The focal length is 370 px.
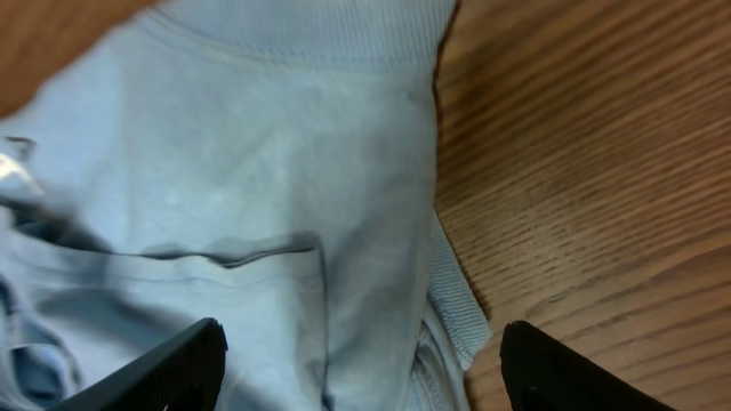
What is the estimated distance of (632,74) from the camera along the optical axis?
0.107m

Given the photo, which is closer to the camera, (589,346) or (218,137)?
(218,137)

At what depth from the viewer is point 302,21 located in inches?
3.99

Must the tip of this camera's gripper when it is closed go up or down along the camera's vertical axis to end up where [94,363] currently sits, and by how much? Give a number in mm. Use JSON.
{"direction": "down", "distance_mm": 28}

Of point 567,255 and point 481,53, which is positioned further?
point 567,255

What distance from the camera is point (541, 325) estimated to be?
0.144 m

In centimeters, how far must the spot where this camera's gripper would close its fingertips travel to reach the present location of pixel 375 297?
3.2

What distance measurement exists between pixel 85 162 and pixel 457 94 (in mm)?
136

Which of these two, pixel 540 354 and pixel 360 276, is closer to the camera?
pixel 540 354

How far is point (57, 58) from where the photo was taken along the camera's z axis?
134 millimetres

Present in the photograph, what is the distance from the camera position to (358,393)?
0.143 metres

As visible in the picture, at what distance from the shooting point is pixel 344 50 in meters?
0.103

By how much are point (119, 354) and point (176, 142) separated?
0.287ft

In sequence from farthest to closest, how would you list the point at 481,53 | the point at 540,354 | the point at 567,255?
1. the point at 567,255
2. the point at 481,53
3. the point at 540,354

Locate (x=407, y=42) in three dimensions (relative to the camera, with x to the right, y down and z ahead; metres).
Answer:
(0.012, -0.044, 0.100)

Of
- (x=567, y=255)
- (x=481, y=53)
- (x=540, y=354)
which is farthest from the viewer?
(x=567, y=255)

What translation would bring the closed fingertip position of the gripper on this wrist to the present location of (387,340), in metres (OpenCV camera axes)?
(0.009, 0.013, 0.035)

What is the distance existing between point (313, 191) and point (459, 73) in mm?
59

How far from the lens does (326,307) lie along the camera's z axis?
0.135 m

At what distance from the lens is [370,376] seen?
0.451ft

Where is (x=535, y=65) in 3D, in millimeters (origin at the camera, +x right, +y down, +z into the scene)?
(52, -41, 110)

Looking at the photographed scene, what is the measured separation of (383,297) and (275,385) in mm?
74

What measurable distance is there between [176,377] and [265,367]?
0.095 metres

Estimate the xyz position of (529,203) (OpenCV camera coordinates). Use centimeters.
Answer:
(5.7, 0.0, 12.7)

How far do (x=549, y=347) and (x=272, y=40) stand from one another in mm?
103

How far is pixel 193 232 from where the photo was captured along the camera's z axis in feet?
0.449

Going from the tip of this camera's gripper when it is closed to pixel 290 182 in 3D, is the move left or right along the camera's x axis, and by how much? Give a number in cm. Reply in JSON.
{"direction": "left", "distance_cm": 2.3}
